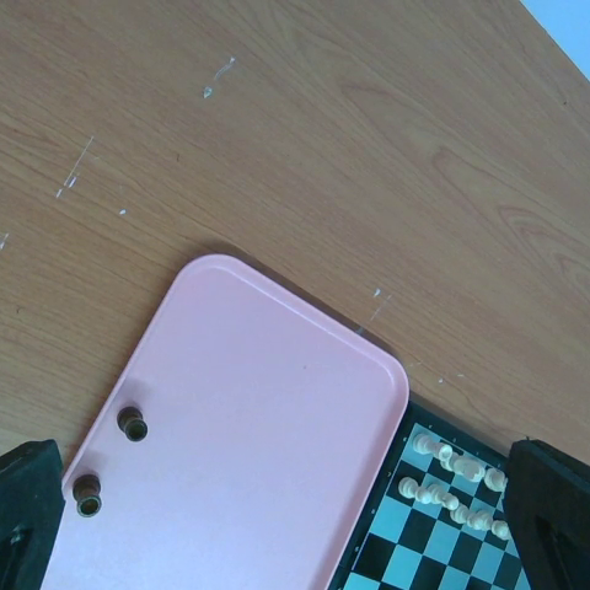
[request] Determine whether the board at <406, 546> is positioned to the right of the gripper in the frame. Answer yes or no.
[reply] Yes.
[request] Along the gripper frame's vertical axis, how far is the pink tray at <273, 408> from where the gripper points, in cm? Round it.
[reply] 16 down
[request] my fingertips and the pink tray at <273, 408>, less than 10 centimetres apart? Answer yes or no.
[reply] No.
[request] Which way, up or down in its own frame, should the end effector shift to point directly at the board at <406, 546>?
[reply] down
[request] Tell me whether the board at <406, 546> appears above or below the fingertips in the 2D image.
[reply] Below.
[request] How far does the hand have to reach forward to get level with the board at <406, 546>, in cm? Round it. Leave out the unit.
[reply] 20
